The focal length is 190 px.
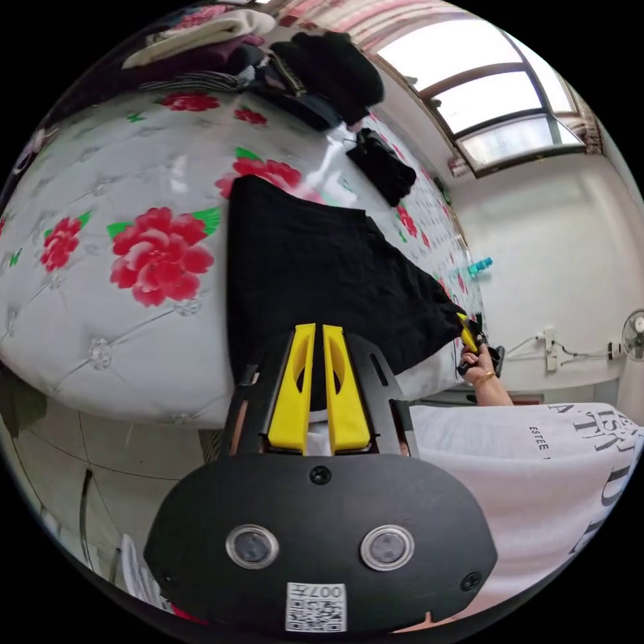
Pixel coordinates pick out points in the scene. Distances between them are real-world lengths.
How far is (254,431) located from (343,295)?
0.929ft

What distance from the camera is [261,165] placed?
0.283 meters

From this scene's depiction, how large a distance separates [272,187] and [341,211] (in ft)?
0.490

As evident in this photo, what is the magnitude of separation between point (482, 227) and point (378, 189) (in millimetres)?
1673

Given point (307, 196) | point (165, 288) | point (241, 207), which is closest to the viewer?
point (165, 288)

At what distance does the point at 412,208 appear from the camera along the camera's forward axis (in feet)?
2.408

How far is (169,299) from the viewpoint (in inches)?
7.34

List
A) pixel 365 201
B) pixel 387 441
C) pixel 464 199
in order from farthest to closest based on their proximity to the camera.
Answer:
pixel 464 199, pixel 365 201, pixel 387 441

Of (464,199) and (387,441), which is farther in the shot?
(464,199)

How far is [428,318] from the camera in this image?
479mm

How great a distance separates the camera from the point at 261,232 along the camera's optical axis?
253mm

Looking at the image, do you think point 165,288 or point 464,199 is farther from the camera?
point 464,199

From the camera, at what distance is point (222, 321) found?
22.3 centimetres

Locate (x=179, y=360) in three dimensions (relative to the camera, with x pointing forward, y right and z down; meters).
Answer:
(0.185, -0.166, 0.043)

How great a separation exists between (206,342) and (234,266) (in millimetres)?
102

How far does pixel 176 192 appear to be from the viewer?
19.3 centimetres

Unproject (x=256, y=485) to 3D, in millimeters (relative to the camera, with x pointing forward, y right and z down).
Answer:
(41, -19, 47)

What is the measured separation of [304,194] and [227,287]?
10.03 inches

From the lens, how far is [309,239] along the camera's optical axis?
0.981ft

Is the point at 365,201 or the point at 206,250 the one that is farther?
the point at 365,201

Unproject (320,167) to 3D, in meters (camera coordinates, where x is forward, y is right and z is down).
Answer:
(0.385, -0.004, -0.383)

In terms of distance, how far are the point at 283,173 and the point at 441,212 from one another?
4.744ft

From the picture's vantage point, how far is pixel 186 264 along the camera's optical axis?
0.203 meters
